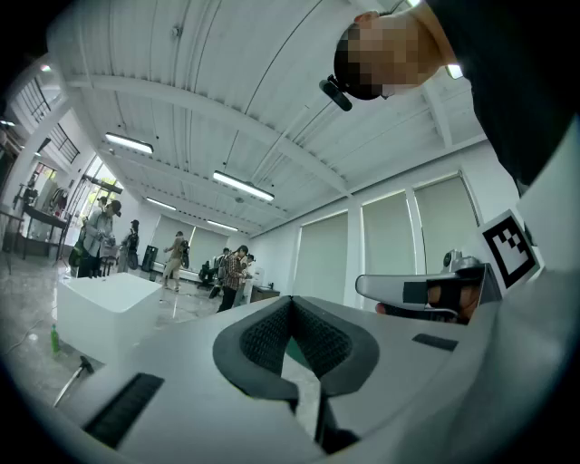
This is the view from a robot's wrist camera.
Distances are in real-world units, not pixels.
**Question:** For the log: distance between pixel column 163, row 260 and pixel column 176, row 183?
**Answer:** Somewhere around 363 centimeters.

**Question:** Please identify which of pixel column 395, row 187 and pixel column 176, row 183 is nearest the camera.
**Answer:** Pixel column 395, row 187, I think.

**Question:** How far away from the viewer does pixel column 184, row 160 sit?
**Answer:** Looks like 226 centimeters.

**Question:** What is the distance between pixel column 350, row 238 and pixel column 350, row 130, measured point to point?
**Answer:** I'd say 170 centimeters.

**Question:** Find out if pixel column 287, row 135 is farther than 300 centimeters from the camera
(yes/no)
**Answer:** no

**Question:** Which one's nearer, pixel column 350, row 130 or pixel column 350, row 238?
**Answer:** It's pixel column 350, row 130.

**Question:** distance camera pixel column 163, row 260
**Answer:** Approximately 452 centimeters.

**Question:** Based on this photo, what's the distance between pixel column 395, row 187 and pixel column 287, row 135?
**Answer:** Roughly 188 centimeters in a straight line.

